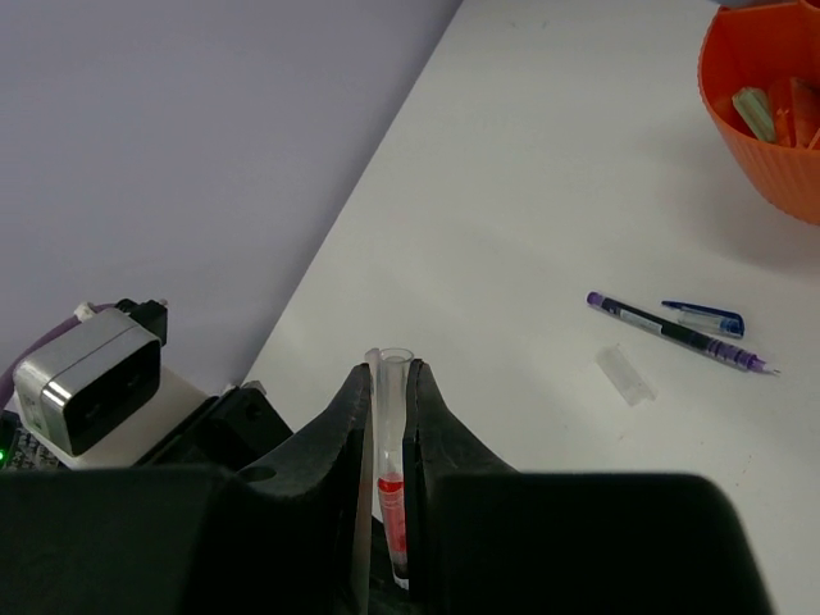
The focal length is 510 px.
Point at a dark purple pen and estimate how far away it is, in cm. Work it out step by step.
Position in the image: (668, 329)
Edge pixels: (587, 298), (778, 374)
Size in pixels = √((778 - 587)² + (374 - 298)²) = 206 px
Physical size ≈ 12.1 cm
Depth = focal length × physical size / size in pixels = 510 × 12.1 / 206 = 30.0 cm
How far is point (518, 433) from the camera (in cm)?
35.6
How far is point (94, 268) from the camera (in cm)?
57.5
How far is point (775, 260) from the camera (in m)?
0.281
